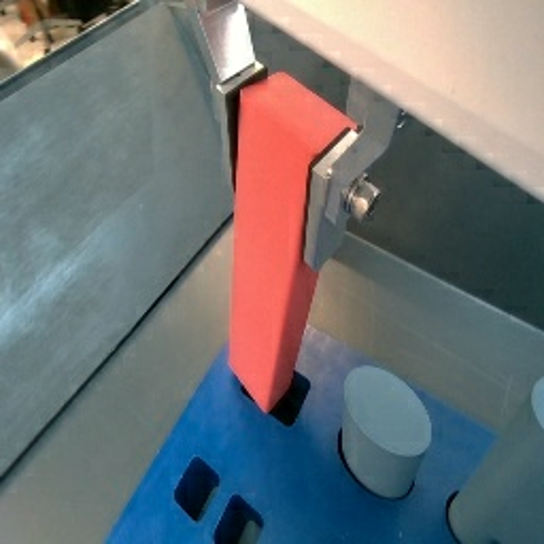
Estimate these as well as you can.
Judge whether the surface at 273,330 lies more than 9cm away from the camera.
Yes.
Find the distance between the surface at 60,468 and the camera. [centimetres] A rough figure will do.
~27cm.
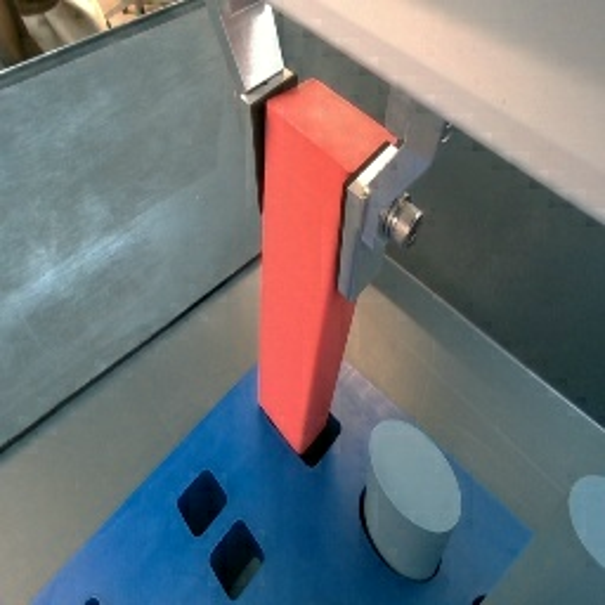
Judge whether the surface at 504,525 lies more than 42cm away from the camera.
No.
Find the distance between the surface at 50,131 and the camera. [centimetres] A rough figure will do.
~33cm.
